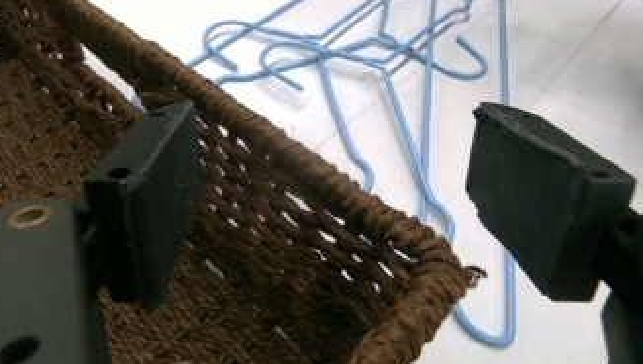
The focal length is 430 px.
Prompt: Point [381, 71] and point [565, 243]: which is further from the camera?
Response: Point [381, 71]

Prompt: does point [69, 100] exceed 30 inches in distance from the camera
Response: No

Prompt: Please report the distance between the lens and point [340, 253]. [inches] Round it.
Response: ~5 inches

Prompt: Depth of point [542, 257] from the viewer in inches? Round it.
Response: ~3 inches

Prompt: Order point [408, 4] and point [214, 314] by distance to the camera: which is closest?
Response: Point [214, 314]

